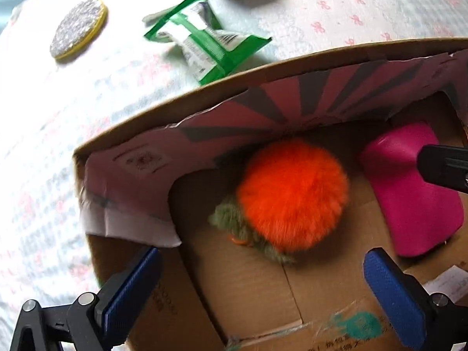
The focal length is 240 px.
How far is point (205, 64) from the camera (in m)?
0.17
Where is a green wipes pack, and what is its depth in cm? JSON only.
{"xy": [213, 51], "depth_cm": 16.8}
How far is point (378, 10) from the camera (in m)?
0.20
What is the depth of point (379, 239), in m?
0.18
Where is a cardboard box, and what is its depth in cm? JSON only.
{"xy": [236, 334], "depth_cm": 17.3}
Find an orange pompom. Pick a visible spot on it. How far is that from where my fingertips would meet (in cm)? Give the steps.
Where the fingertips would meet: pixel (263, 244), depth ≈ 13.1 cm
Orange pompom: pixel (293, 190), depth ≈ 13.4 cm
Forward = object depth − fingertip depth = 13.4 − 13.1 = 0.3 cm
Right of the fingertips ≈ 1.6 cm
Down from the fingertips ≈ -3.0 cm
Distance = √(forward² + right² + down²) = √(0.3² + 1.6² + (-3.0)²) = 3.4 cm
